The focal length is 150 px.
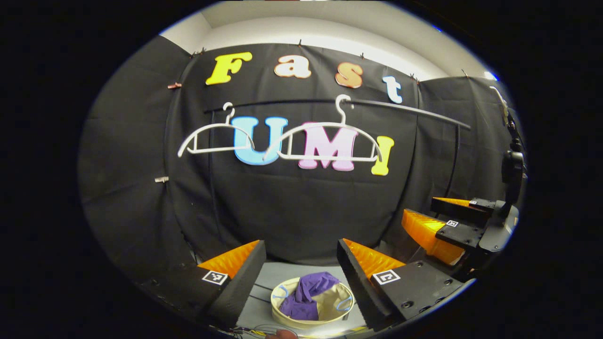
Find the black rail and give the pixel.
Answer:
(405, 109)

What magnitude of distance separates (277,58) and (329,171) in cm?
90.8

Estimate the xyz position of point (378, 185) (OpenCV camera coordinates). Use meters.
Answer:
(0.541, 0.119, 0.959)

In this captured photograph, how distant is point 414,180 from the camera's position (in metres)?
0.926

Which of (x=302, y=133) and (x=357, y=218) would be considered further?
(x=357, y=218)

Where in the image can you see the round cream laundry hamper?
(282, 316)

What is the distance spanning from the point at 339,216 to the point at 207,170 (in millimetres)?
936

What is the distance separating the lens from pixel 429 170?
0.829 meters

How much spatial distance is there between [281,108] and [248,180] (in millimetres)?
509

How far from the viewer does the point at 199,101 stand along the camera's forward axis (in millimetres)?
678

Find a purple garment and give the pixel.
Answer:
[309,293]

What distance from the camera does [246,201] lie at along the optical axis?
887 millimetres

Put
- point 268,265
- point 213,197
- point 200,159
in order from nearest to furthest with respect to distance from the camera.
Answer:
point 213,197
point 200,159
point 268,265

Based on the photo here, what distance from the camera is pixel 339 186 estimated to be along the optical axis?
0.929m

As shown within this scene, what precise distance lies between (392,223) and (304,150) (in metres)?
1.034

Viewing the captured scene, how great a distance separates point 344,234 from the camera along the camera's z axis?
3.394 feet

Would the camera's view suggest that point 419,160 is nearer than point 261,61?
No

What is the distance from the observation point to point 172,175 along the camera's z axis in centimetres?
72.0

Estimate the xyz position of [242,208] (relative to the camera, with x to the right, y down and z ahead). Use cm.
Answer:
(-38.6, 28.0, 89.8)

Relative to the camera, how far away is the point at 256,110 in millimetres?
768
